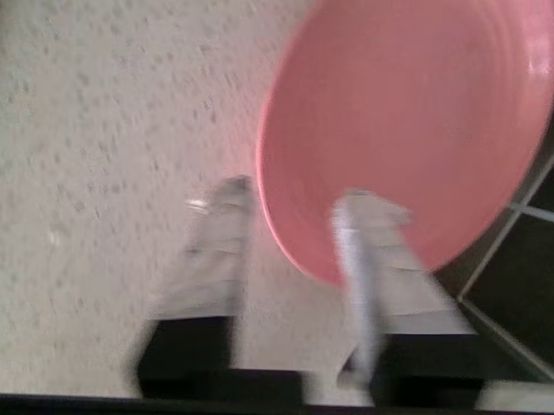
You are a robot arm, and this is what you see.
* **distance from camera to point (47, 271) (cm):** 17.1
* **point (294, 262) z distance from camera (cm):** 22.2
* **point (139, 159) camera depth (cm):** 17.6
